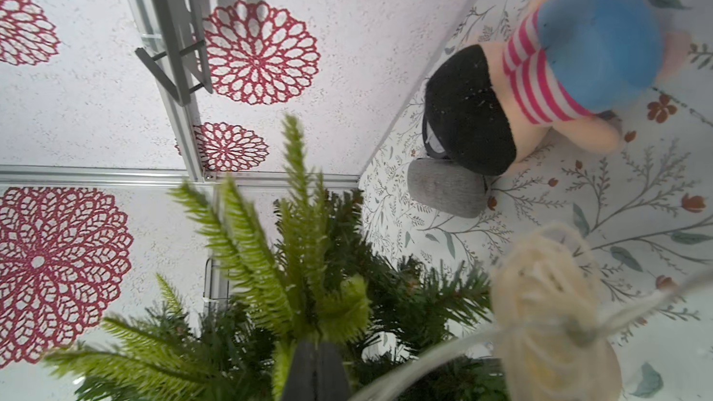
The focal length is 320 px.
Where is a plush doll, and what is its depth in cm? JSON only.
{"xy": [587, 51], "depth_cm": 20.4}
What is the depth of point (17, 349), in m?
0.647
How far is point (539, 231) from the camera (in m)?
0.308
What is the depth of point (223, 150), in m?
0.762
